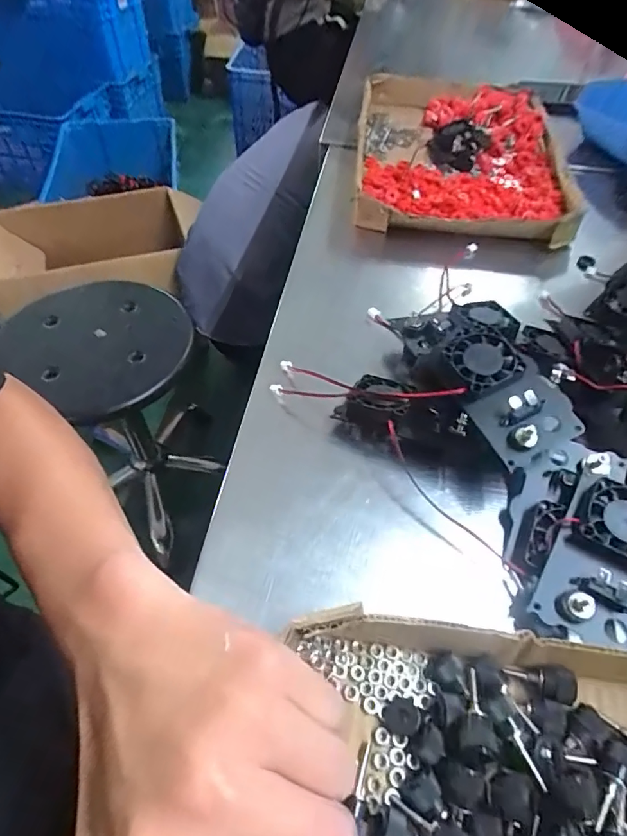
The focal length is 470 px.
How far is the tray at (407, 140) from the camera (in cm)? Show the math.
Opposite edges: (354, 201), (586, 202)
Real size ≈ 26.4 cm
Size in the image = √((586 - 354)² + (202 - 201)²) = 232 px
Depth = focal length × real size / size in the image = 470 × 26.4 / 232 = 53.5 cm
